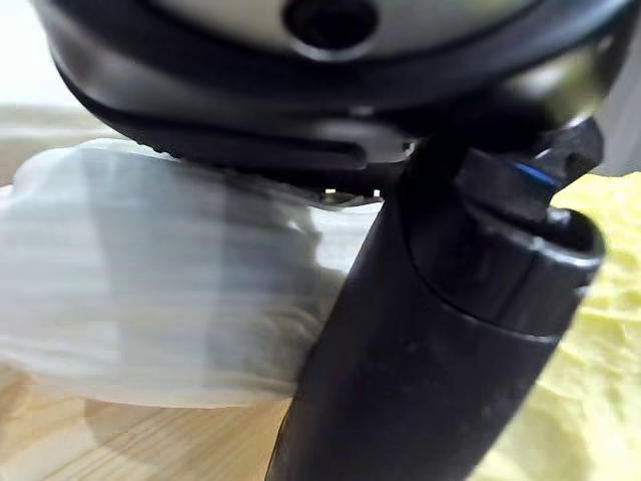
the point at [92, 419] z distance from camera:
10.7 cm
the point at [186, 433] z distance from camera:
11.9 cm
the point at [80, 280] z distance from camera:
7.6 cm
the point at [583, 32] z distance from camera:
3.7 cm
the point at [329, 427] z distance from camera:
6.2 cm
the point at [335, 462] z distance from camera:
6.3 cm
